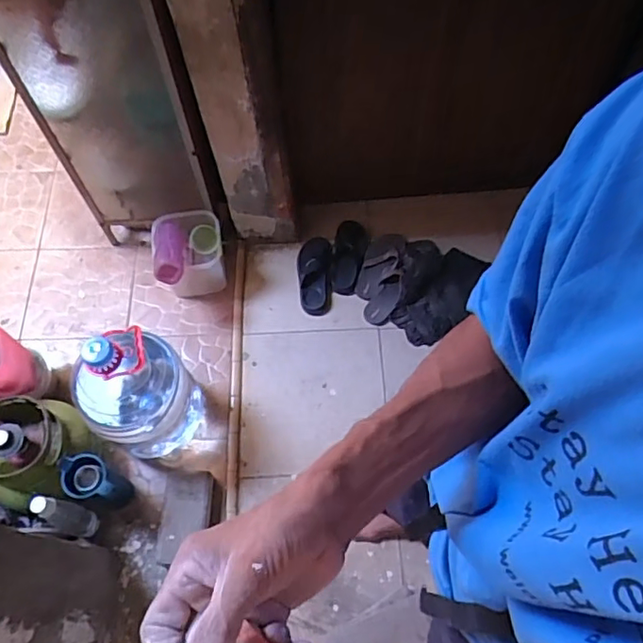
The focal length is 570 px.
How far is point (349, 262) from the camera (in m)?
1.680
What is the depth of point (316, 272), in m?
1.633
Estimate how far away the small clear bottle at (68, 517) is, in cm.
126.3
